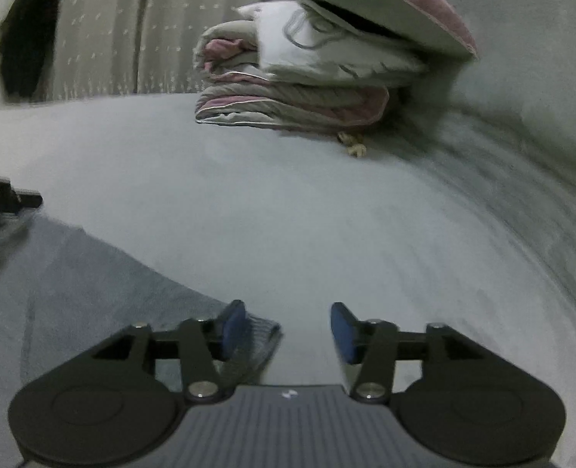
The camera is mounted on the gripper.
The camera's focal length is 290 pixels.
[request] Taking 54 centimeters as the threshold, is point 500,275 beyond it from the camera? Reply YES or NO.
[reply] NO
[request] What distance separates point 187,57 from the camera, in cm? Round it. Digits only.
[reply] 164
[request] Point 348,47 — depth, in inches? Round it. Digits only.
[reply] 18
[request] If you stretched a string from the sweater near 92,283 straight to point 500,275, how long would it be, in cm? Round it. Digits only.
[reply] 34
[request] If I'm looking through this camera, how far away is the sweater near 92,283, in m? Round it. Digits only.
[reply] 0.16
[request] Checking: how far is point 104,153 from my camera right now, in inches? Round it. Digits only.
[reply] 15
